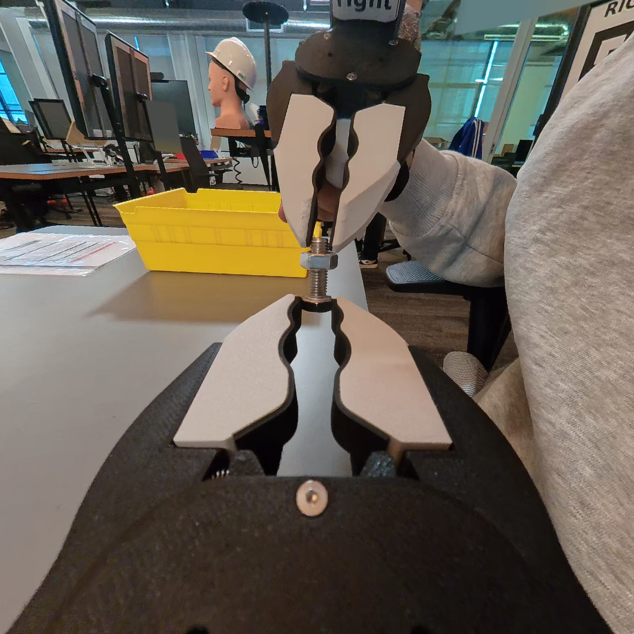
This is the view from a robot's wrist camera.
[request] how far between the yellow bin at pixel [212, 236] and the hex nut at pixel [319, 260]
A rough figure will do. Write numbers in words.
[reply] Thirty-three centimetres
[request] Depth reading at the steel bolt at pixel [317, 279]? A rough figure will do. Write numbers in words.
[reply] Thirteen centimetres
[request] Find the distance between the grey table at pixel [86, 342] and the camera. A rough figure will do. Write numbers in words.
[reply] Twenty-eight centimetres
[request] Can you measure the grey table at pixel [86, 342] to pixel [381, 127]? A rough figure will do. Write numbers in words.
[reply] Thirty-four centimetres
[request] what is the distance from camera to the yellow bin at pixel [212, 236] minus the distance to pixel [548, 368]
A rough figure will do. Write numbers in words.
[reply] Twenty-four centimetres
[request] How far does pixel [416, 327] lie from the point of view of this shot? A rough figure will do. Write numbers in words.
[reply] One hundred sixty-four centimetres
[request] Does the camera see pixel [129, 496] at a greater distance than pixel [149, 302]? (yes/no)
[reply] No
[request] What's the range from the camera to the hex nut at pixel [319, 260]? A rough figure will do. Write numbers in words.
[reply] Thirteen centimetres
